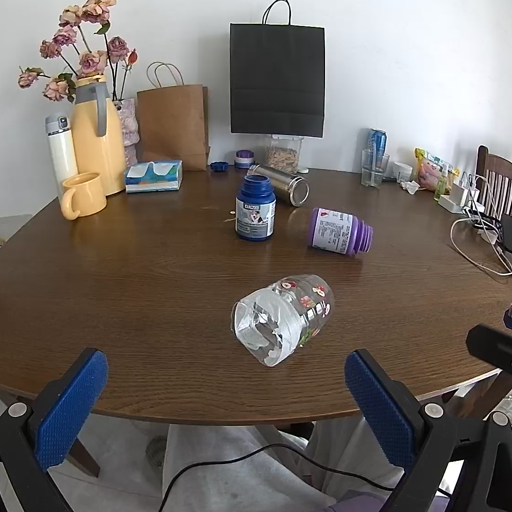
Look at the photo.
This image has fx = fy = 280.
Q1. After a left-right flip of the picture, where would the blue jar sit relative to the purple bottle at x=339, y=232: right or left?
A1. right

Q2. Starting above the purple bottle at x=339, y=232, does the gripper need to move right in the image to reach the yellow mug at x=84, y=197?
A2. no

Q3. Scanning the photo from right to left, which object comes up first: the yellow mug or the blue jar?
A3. the blue jar

